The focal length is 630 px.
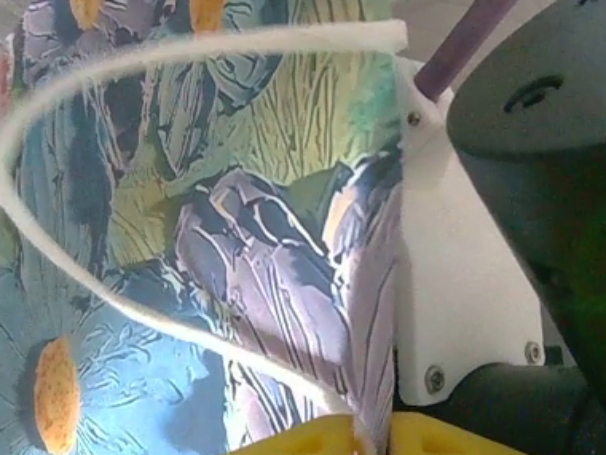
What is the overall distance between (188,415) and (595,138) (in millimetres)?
106

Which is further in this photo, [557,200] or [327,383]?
[327,383]

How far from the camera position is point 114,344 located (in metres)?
0.161

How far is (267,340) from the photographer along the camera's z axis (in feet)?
0.365

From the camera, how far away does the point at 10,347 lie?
0.226 meters

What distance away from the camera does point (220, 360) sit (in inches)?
4.86

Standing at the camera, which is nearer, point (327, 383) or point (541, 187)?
point (541, 187)

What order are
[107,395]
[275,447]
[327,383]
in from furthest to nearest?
[107,395] > [327,383] > [275,447]

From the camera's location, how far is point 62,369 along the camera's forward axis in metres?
0.187

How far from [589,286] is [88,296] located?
14.2cm

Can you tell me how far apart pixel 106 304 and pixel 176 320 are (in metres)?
0.036

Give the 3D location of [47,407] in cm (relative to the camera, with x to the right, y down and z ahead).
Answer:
(-7.6, 5.4, 19.6)

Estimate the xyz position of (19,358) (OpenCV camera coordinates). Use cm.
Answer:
(-9.4, 4.4, 21.8)

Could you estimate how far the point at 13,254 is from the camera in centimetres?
22.5

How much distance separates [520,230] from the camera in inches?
2.52

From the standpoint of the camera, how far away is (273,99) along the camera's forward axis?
0.353 ft

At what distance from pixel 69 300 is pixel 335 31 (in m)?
0.124

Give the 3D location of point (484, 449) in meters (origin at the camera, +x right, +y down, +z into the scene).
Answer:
(0.022, 0.027, 0.076)

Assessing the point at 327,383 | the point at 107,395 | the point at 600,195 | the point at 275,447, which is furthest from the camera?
the point at 107,395

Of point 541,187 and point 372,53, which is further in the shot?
point 372,53

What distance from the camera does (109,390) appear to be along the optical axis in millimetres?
163

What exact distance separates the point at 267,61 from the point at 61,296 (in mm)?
113
